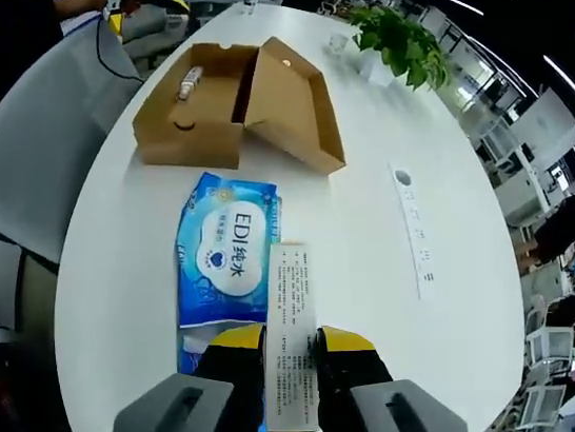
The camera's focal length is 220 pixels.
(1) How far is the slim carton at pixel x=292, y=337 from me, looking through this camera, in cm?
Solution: 10.5
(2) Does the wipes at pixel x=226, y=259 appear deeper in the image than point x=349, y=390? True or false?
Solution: true
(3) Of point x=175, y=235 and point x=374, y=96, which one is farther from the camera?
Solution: point x=374, y=96
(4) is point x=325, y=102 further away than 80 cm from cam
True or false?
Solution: false
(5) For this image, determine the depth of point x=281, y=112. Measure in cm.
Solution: 32.9
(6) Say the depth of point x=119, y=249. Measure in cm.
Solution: 23.0
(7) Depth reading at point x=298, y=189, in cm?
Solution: 34.0
